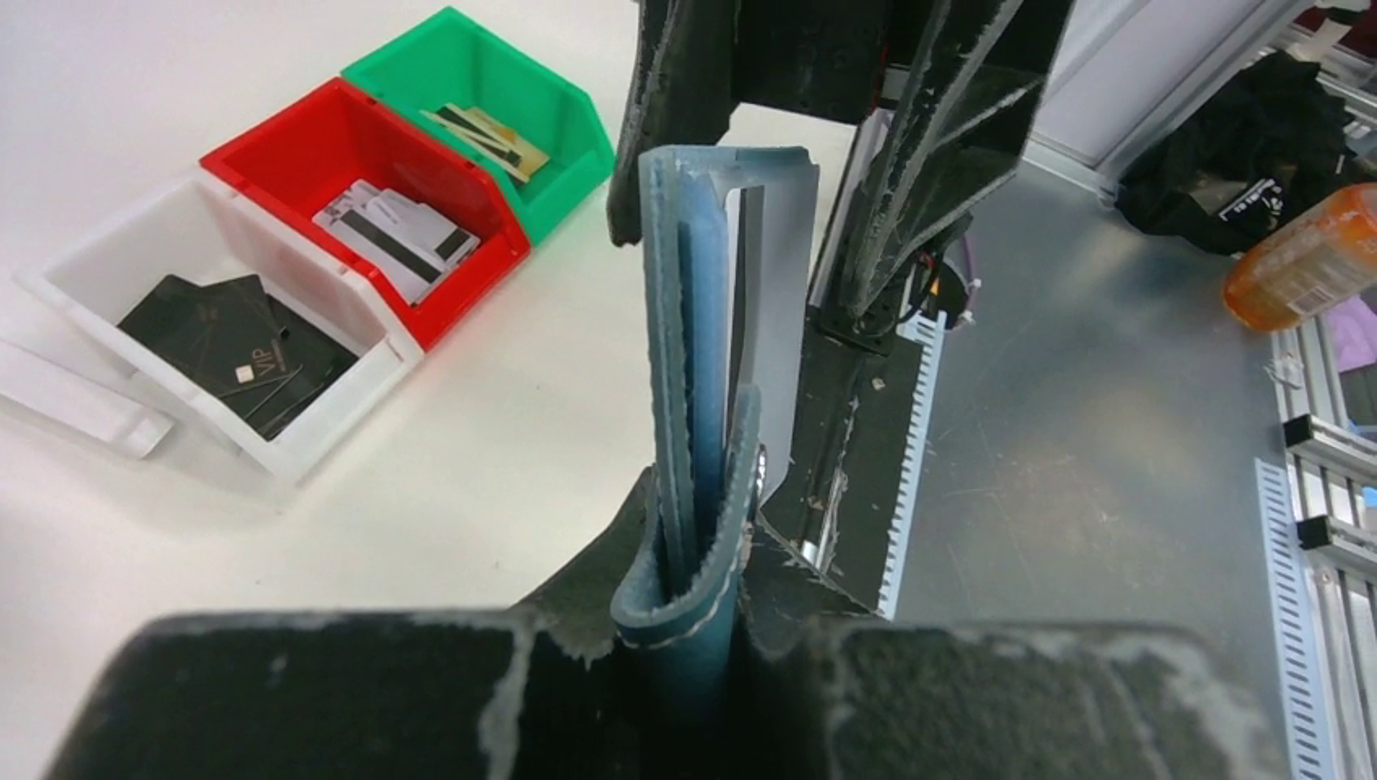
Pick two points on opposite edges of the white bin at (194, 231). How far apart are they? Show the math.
Real size ≈ 18.6 cm
Edges: (122, 214), (349, 428)
Size in the image = √((349 - 122)² + (428 - 214)²) = 312 px
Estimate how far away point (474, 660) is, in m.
0.03
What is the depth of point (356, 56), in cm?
62.3
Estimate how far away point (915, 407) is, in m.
0.60
